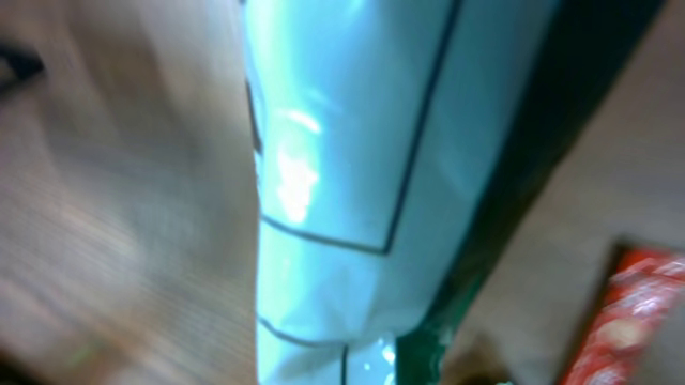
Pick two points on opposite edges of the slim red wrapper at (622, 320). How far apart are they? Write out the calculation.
Physical size ≈ 3.1 cm
Opposite edges: (602, 309), (650, 336)
Apparent size = sqrt((650 - 602)^2 + (336 - 309)^2) = 55 px
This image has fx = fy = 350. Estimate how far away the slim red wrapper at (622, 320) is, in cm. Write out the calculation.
Distance from the camera = focal length * physical size / apparent size = 350 * 3.1 / 55 = 19.7 cm
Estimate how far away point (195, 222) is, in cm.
28.1
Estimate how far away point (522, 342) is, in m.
0.230
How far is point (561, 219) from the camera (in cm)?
20.9
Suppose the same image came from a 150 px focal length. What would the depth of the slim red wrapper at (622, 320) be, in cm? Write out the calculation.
Distance from the camera = focal length * physical size / apparent size = 150 * 3.1 / 55 = 8.5 cm
